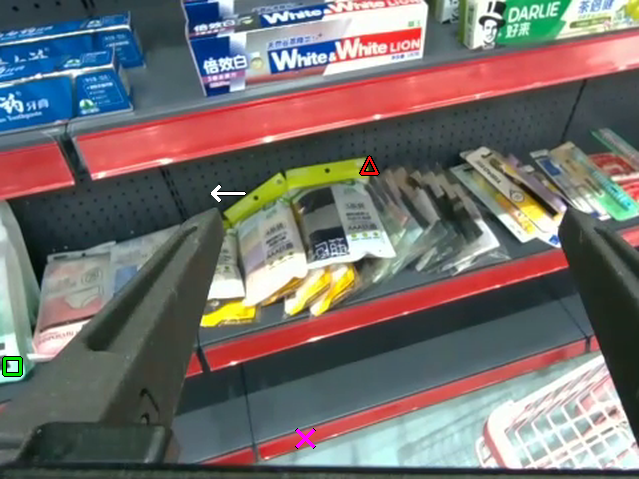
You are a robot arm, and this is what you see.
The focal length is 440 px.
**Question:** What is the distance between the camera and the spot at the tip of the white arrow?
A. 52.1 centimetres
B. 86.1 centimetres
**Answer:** B

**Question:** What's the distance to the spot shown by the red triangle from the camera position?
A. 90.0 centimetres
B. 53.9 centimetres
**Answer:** A

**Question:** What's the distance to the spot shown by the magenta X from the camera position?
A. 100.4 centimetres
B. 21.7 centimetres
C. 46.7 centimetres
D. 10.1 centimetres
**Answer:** A

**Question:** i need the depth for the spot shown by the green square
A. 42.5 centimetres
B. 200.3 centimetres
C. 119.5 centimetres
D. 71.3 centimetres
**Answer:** D

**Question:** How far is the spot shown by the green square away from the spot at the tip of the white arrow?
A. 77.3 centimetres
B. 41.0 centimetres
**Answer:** B

